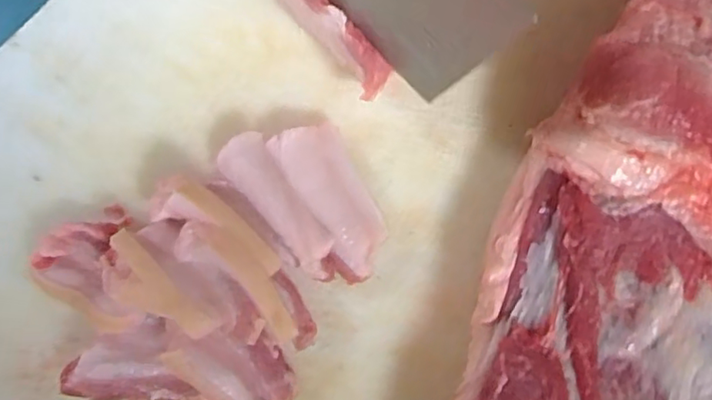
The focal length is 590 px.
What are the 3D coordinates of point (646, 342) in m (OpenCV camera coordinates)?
(0.128, 0.063, 0.288)

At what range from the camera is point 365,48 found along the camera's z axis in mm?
291

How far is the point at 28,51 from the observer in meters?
0.307

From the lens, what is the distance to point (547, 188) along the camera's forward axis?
0.965 ft

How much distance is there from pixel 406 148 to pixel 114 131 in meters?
0.159

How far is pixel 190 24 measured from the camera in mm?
321

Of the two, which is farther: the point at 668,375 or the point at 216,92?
the point at 216,92

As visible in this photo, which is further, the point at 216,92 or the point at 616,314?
the point at 216,92

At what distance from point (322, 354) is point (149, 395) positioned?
3.38 inches

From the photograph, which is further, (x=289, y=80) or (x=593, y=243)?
(x=289, y=80)

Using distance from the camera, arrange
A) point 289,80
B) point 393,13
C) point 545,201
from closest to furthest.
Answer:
1. point 393,13
2. point 545,201
3. point 289,80

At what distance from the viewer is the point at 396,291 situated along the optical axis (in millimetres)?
314

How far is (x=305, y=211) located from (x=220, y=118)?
0.073 meters

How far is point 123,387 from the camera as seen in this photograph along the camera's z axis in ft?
0.897

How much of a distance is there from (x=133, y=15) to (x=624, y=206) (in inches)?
10.56

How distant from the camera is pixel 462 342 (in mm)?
308

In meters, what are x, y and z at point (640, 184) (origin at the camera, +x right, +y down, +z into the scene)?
(0.125, -0.008, 0.282)

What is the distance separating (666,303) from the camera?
0.948 feet

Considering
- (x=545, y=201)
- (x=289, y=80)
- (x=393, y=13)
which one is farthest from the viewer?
(x=289, y=80)

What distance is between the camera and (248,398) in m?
0.284

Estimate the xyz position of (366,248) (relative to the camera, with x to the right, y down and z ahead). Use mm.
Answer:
(4, 24, 303)

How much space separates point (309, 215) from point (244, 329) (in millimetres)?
63

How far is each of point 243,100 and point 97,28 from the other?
92 mm
